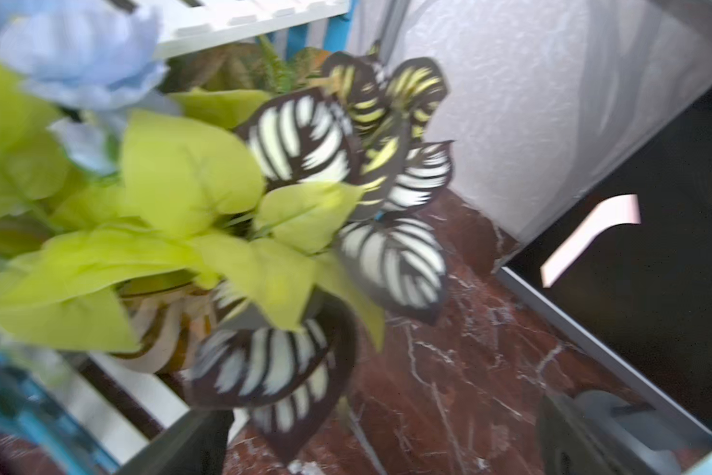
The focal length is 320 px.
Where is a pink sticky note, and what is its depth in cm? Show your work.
Position in the image: (617, 211)
Opposite edges: (540, 269), (637, 200)
Span in pixels = sqrt((637 - 540)**2 + (269 - 200)**2) = 119 px
Actual span ~ 8.0 cm
Depth = focal length * actual span / span in pixels = 320 * 8.0 / 119 = 21.5 cm
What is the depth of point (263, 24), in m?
0.19
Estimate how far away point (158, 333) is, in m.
0.29
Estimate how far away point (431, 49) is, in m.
0.53
